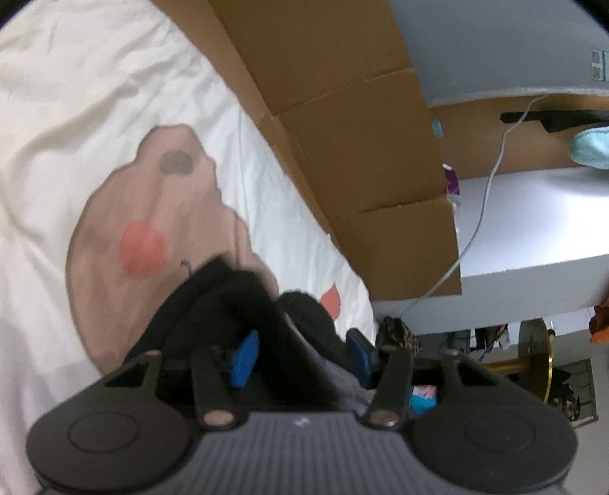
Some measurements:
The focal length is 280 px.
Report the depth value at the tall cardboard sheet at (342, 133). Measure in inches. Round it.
approximately 15 inches
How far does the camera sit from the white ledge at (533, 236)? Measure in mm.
approximately 455 millimeters
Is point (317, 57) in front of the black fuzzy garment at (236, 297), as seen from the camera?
no
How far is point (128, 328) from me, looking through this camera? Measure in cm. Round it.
approximately 13 centimeters
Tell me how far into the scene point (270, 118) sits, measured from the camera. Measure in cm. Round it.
approximately 36 centimeters
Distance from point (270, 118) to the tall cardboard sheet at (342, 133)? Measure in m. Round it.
approximately 0.11 meters
